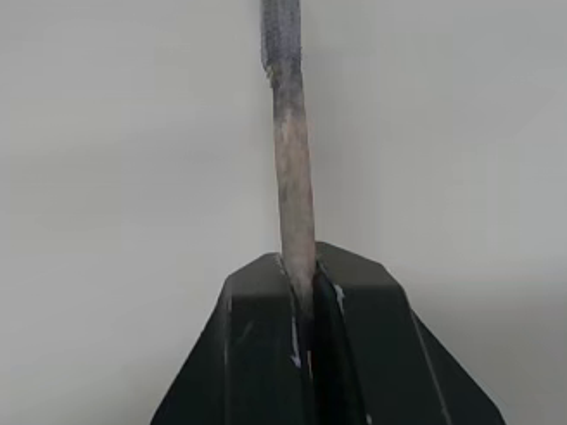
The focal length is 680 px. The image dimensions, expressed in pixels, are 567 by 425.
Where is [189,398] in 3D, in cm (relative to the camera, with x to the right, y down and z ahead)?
(-1.0, 1.9, 6.7)

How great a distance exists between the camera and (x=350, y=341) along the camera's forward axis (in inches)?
2.74

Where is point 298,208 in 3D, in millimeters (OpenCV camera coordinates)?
(2, -1, 89)

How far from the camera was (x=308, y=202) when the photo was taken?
90mm

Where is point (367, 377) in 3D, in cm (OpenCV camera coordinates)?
(0.8, 1.6, 6.6)

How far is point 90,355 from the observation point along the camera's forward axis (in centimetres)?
10.3

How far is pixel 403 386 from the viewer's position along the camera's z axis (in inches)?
2.57

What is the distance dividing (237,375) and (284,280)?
0.017 meters

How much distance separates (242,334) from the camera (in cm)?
6.9

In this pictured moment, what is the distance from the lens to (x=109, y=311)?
10.6 cm

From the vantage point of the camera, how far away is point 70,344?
104 mm

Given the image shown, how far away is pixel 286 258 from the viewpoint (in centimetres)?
8.5

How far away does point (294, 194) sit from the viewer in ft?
0.295
